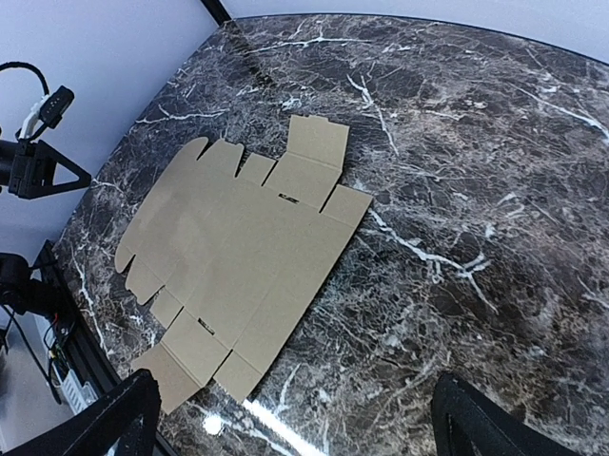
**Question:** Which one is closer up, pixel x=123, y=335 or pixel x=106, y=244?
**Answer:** Pixel x=123, y=335

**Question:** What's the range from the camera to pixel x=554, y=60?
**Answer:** 30.7 cm

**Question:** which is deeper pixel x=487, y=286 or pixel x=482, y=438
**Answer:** Pixel x=487, y=286

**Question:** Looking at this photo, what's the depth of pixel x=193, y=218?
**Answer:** 42.8 cm

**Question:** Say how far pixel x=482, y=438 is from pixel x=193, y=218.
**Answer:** 41.7 cm

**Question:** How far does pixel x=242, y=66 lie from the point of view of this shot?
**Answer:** 56.0 cm

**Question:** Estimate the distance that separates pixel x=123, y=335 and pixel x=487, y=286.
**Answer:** 44.9 cm

